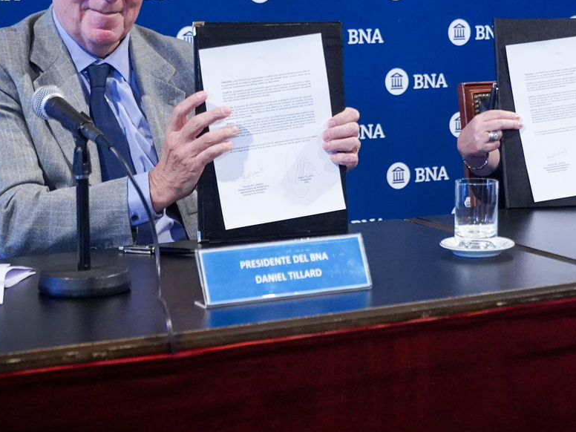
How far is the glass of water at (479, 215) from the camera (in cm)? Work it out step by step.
Edges: (476, 178), (475, 243)
True size across the view ~ 11.2 cm
Size in pixels = sqrt((476 - 475)**2 + (243 - 178)**2) = 65 px
Focal length ~ 910 px
Depth = focal length * true size / size in pixels = 910 * 11.2 / 65 = 156.8 cm
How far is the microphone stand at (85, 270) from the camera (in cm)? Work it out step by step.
Edges: (86, 138), (47, 297)
True size across the view ~ 23.9 cm
Size in pixels = sqrt((86 - 47)**2 + (297 - 138)**2) = 164 px
Depth = focal length * true size / size in pixels = 910 * 23.9 / 164 = 132.6 cm
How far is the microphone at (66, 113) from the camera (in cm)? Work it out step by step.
Edges: (38, 89), (93, 141)
True size across the view ~ 10.9 cm
Size in pixels = sqrt((93 - 38)**2 + (141 - 89)**2) = 76 px
Depth = focal length * true size / size in pixels = 910 * 10.9 / 76 = 130.5 cm
